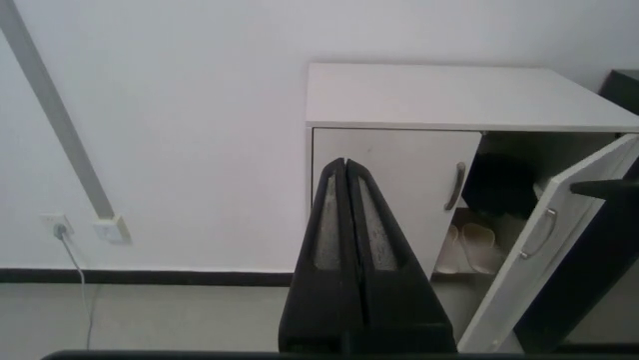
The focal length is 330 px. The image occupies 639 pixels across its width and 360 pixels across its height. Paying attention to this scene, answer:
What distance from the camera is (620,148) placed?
43.8 centimetres

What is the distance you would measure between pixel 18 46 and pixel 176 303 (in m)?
0.714

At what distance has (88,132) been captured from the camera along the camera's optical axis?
0.693 metres

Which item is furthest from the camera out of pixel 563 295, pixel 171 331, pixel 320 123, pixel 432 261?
pixel 171 331

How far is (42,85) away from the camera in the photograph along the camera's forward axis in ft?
2.045

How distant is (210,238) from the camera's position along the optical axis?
88.4cm

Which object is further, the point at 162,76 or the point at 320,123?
the point at 162,76

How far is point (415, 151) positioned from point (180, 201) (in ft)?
1.994

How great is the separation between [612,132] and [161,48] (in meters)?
0.751

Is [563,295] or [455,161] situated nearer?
[455,161]

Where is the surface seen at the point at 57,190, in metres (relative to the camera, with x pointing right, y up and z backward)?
(-0.636, -0.014, -0.786)

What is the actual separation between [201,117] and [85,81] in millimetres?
225

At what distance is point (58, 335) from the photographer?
888 millimetres

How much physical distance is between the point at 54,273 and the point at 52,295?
0.217ft

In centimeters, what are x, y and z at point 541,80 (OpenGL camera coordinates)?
(39.2, 18.2, -56.5)

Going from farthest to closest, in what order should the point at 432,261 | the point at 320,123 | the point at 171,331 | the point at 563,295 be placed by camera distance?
1. the point at 171,331
2. the point at 563,295
3. the point at 432,261
4. the point at 320,123

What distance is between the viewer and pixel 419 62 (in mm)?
617

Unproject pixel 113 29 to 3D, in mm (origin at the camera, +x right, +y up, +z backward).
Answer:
(-366, 277, -576)

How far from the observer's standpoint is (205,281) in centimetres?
97.7

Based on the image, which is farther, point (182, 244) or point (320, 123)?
point (182, 244)

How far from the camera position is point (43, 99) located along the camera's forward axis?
0.634m

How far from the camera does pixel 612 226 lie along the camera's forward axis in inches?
24.08
